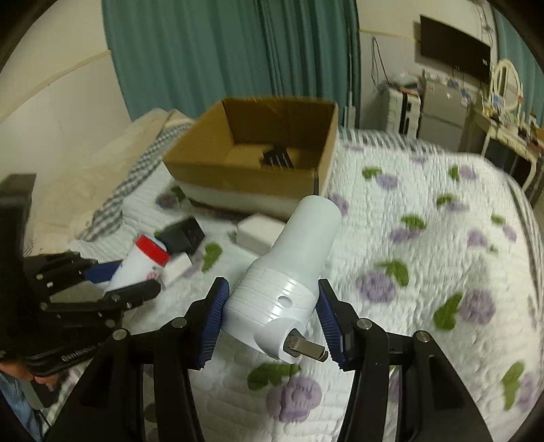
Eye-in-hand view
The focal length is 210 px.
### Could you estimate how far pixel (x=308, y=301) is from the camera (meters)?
0.101 m

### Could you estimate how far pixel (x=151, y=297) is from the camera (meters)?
0.149 m

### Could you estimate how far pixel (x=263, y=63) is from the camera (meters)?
1.614 m

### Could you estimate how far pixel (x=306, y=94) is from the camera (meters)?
1.812 m

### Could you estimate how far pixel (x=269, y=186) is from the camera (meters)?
0.236 m

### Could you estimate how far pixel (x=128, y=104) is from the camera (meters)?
0.701 m

